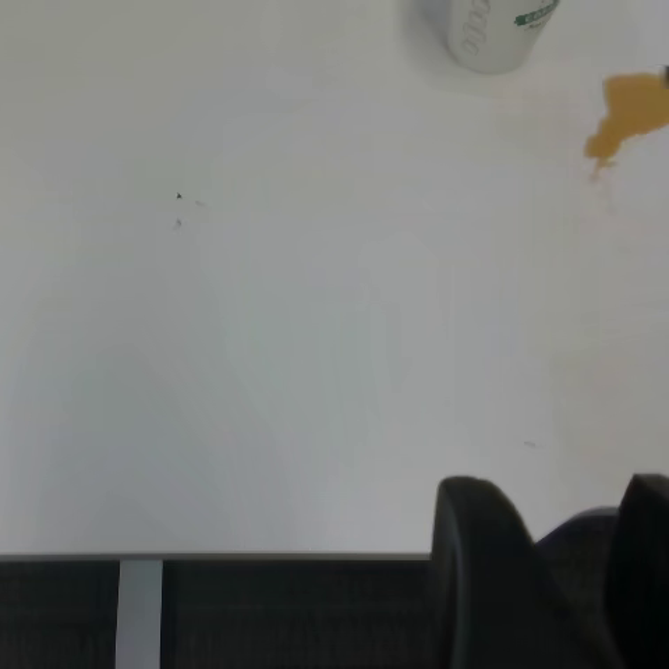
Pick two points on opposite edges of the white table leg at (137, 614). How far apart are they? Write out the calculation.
Real span ≈ 6.9 cm
Endpoints: (118, 614), (161, 615)
Apparent span = √((161 − 118)² + (615 − 614)²) = 43 px
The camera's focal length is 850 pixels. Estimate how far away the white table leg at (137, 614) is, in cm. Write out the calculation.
Distance = focal length × real span / apparent span = 850 × 6.9 / 43 = 136.4 cm
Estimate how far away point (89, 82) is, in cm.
61.5
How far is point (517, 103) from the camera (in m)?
0.600
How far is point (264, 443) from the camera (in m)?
0.492
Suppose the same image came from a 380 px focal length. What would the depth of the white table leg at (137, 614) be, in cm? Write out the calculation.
Distance = focal length × real span / apparent span = 380 × 6.9 / 43 = 61.0 cm
